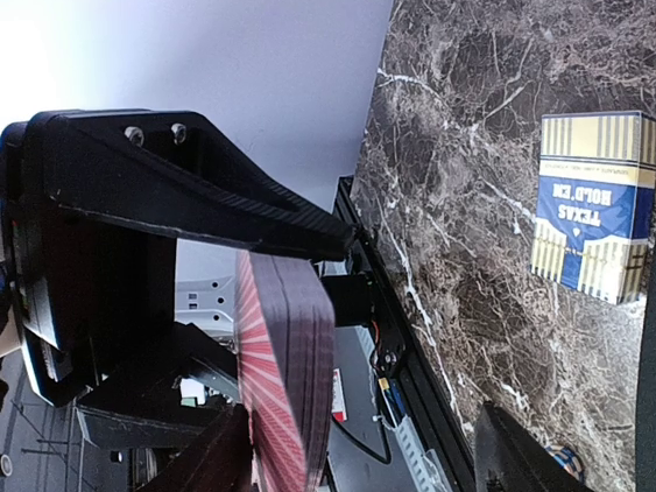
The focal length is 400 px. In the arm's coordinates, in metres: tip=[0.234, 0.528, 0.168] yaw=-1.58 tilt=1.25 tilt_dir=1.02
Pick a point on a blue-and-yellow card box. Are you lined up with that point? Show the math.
Blue-and-yellow card box: pixel (599, 156)
Spot straight below the gripper: (363, 429)
Gap right in the picture: about -0.023 m, ignoring height (the point only appears right of the landing spot because of the viewpoint)
Gap up in the picture: about 0.089 m
Picture right, in the arm's axes = (cos(yaw), sin(yaw)) = (cos(-1.58), sin(-1.58)) = (-0.009, -1.000)
Picture up, in the arm's axes = (-sin(yaw), cos(yaw)) = (1.000, -0.009)
Move = gap right * picture right + gap up * picture up = -0.023 * (-0.009, -1.000) + 0.089 * (1.000, -0.009) = (0.089, 0.022) m
Target = tip + move = (0.234, 0.528) + (0.089, 0.022) = (0.323, 0.550) m
Distance to move = sqrt(0.089^2 + 0.022^2) = 0.092 m
Lined up (within 0.02 m)? 0.092 >= 0.02, so no
